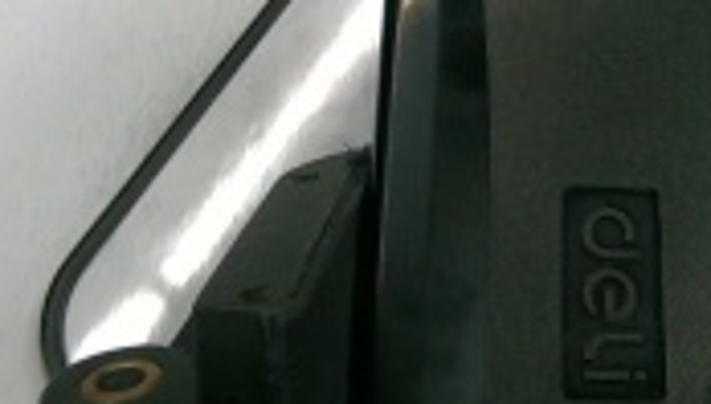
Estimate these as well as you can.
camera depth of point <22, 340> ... 15.3 cm
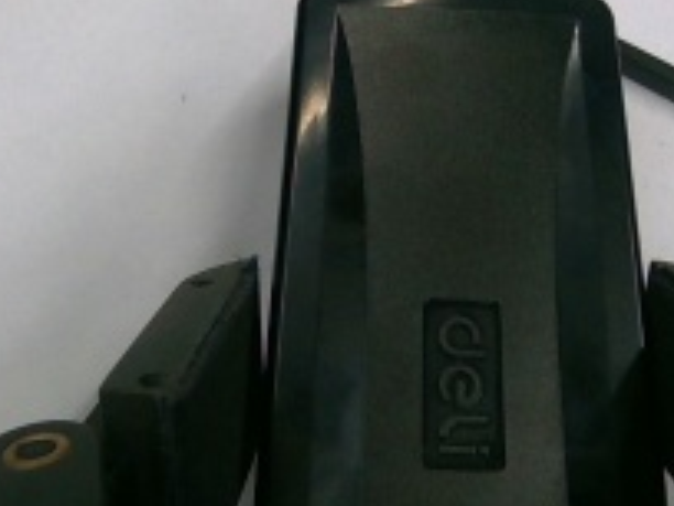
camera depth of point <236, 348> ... 8.2 cm
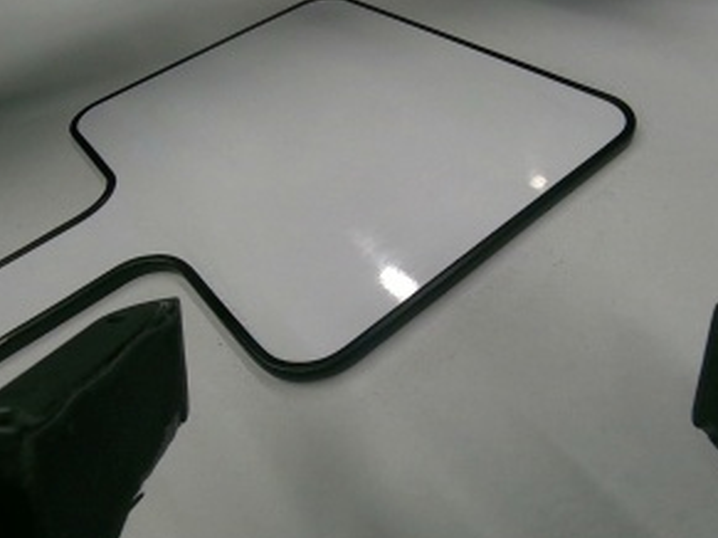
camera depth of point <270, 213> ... 19.2 cm
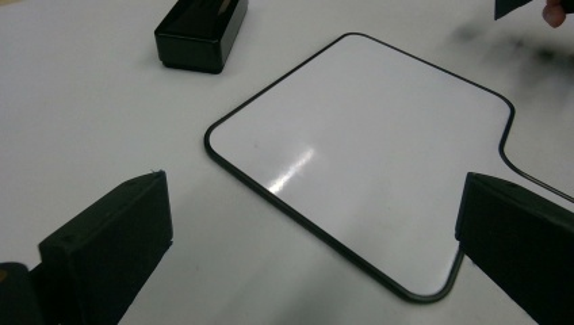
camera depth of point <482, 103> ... 24.0 cm
